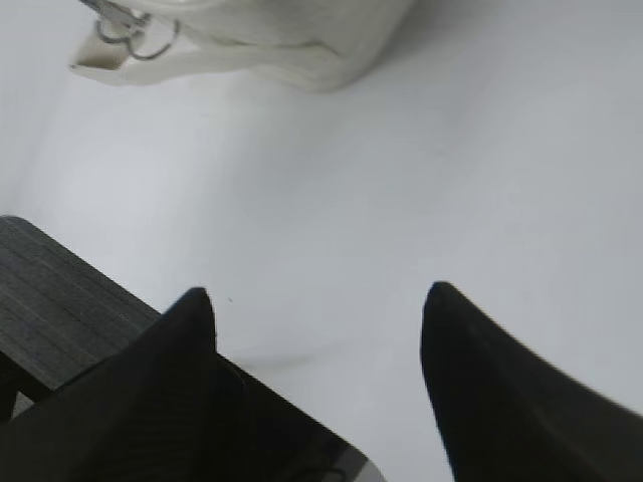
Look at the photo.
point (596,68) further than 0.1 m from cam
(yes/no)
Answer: Yes.
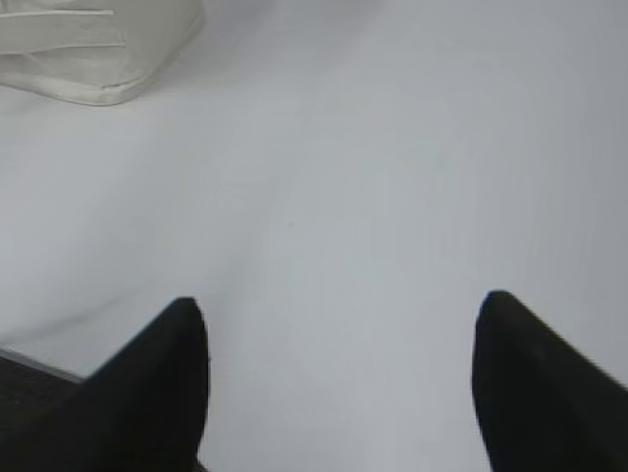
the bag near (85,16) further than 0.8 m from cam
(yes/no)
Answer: No.
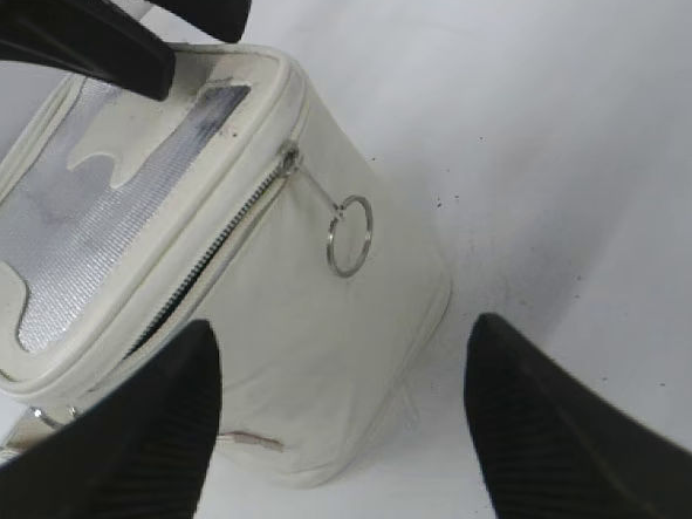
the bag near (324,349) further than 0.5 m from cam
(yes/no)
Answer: No.
